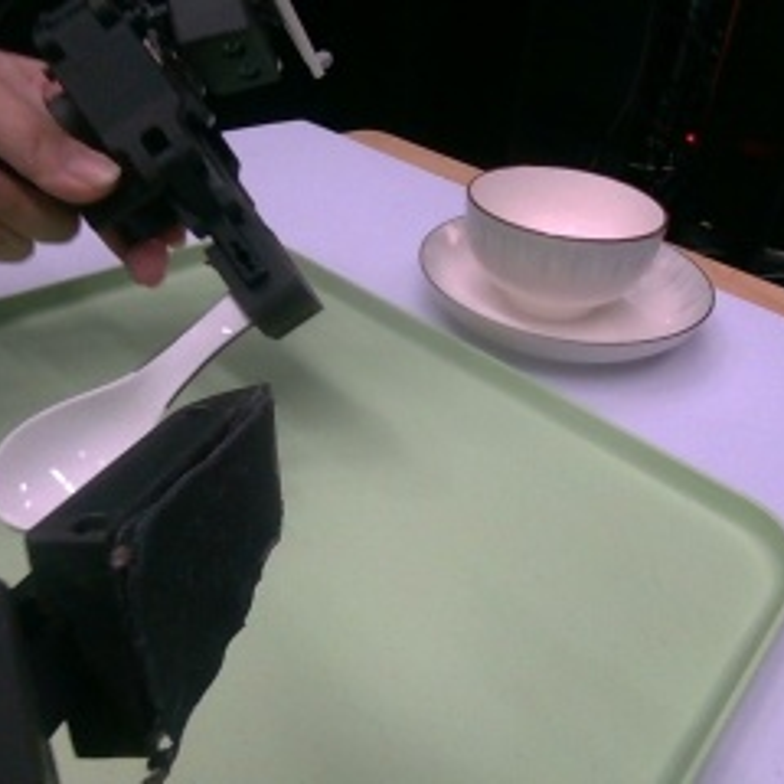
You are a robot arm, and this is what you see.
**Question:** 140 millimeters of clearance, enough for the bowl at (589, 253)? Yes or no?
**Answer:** Yes.

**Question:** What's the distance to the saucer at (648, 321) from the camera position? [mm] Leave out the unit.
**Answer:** 422

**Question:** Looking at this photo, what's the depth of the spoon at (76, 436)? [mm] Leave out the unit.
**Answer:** 276

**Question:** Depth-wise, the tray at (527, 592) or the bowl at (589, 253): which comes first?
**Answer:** tray

